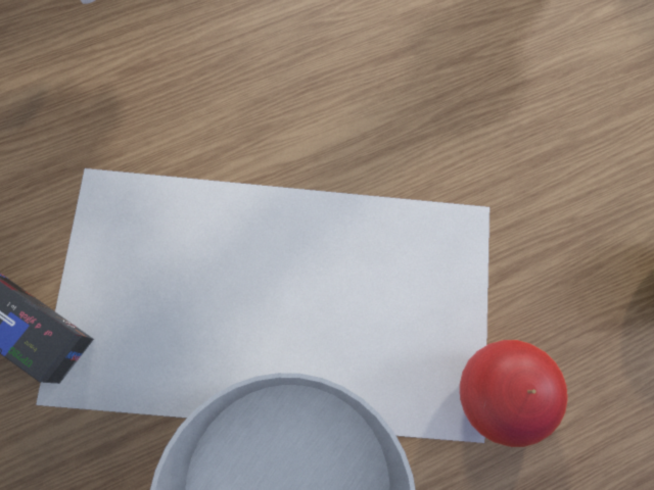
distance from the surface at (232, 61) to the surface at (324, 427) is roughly 34.0 cm
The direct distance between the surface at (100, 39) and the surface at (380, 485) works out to 46.8 cm.
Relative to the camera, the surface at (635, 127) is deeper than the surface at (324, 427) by 8.1 cm.
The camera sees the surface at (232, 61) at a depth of 56.3 cm.
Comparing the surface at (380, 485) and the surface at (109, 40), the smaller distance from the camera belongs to the surface at (380, 485).
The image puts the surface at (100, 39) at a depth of 56.5 cm.
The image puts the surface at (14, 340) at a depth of 45.4 cm.
